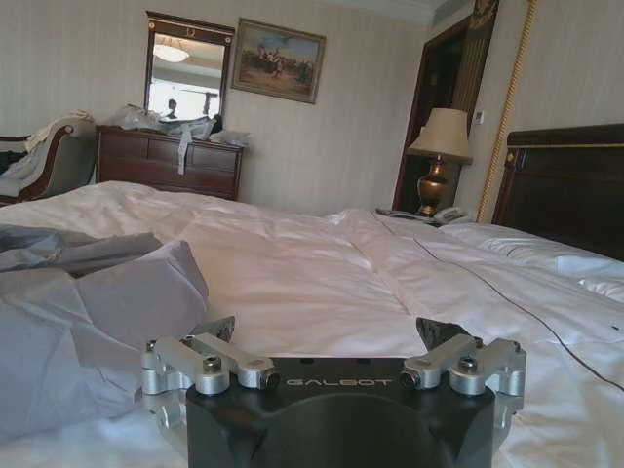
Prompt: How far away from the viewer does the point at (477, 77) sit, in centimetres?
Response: 268

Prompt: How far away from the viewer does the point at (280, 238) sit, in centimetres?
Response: 127

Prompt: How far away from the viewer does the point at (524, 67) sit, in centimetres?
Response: 221

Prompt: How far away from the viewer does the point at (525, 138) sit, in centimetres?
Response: 203

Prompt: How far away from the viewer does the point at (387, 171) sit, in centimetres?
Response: 395

